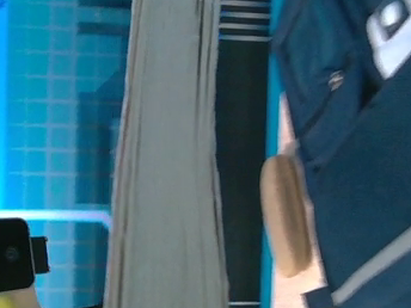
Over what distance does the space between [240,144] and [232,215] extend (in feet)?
0.38

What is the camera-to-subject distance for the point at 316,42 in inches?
16.47

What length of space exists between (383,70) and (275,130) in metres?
0.42

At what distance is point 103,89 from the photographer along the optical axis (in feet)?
2.37

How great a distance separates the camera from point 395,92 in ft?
1.00

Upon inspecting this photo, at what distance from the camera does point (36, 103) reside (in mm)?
702

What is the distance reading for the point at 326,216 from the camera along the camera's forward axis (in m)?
0.38

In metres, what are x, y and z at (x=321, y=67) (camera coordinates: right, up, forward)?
(0.098, 0.074, 0.412)

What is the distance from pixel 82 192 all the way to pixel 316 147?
423 mm

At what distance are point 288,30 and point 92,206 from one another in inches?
16.16

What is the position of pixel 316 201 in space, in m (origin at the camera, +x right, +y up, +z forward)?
(0.092, -0.040, 0.403)

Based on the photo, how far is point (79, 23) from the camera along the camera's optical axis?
71.4 cm

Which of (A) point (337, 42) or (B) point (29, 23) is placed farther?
(B) point (29, 23)

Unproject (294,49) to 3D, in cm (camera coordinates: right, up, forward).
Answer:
(8.6, 10.2, 46.8)

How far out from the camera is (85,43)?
71.6cm

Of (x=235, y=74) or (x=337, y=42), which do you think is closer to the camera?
(x=337, y=42)

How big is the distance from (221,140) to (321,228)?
15.32 inches

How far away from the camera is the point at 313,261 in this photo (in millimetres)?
567

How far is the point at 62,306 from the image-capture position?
0.71 meters

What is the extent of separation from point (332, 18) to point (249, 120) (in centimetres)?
38.7
